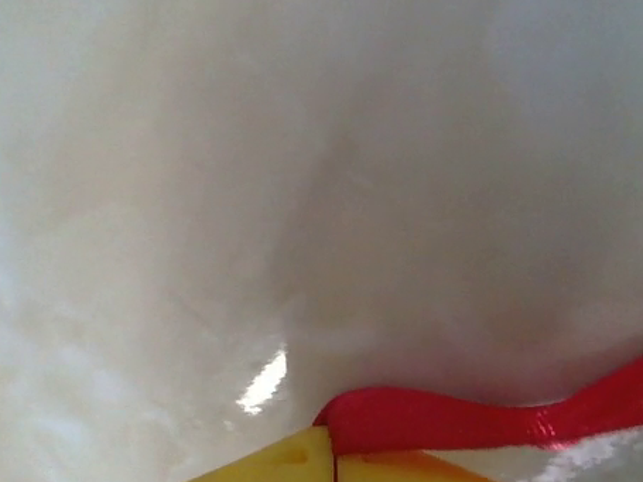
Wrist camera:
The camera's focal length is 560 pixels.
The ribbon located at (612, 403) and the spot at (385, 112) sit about 51 millimetres from each other.
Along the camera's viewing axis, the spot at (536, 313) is 76 millimetres out.
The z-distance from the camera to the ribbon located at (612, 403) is 77 millimetres.
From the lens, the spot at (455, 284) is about 77 millimetres away.
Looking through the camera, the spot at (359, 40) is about 68 millimetres away.
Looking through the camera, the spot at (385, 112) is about 71 millimetres away.
